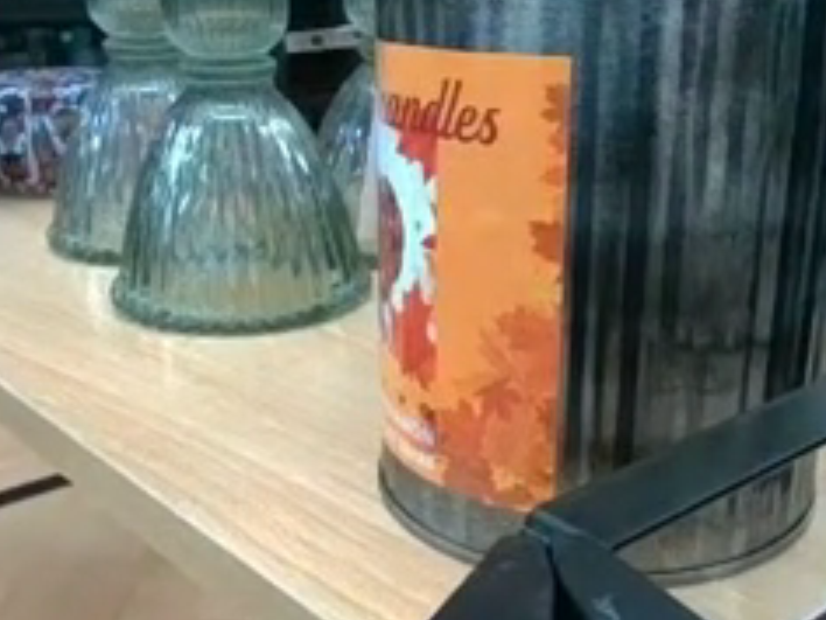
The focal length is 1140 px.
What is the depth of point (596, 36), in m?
0.140
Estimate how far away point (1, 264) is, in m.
0.334
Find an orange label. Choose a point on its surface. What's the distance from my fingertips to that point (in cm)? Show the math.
Where the fingertips would meet: at (539, 585), depth: about 11.0 cm
Orange label: at (474, 110), depth: about 15.0 cm
Ahead = object depth - fingertip depth = 15.0 - 11.0 = 4.0 cm
Right of the fingertips: about -0.5 cm
Down from the fingertips: about -5.6 cm
Distance = sqrt(ahead^2 + right^2 + down^2) = sqrt(4.0^2 + (-0.5)^2 + (-5.6)^2) = 6.9 cm
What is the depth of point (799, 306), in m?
0.163
